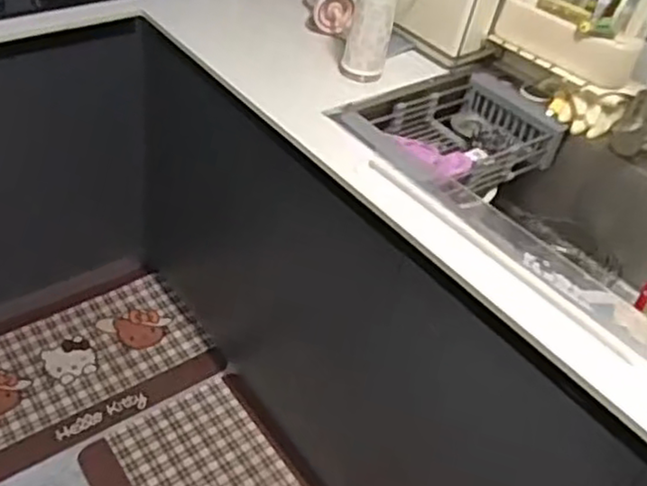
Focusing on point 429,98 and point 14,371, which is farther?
point 14,371

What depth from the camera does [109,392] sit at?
1.736m

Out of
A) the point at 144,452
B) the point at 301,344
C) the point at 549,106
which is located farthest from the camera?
the point at 301,344

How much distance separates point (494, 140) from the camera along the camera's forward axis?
1.295 meters

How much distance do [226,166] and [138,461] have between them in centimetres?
75.8

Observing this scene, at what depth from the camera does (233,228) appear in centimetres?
190.1

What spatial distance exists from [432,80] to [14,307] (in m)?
1.289

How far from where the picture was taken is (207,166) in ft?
5.888

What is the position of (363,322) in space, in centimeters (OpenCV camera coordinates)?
(9.1, 18.9, 167.6)

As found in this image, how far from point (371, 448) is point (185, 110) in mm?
908

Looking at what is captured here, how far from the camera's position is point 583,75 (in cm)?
131.3

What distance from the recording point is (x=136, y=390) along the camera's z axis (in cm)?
176.2

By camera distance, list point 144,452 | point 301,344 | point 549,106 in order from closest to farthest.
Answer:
point 549,106
point 144,452
point 301,344

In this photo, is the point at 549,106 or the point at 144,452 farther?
the point at 144,452

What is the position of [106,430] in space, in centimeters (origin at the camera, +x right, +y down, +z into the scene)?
(-53.0, 45.5, 164.9)

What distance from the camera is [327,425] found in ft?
5.557

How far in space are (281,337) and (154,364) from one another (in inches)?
13.61

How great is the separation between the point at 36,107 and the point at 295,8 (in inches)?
27.61

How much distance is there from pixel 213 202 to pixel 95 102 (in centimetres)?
42.6

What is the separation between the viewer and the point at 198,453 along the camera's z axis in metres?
1.649

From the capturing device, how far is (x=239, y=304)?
1901 millimetres

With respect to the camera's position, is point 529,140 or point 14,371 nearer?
point 529,140

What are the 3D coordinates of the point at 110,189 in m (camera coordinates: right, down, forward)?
(-0.598, -0.150, 1.870)
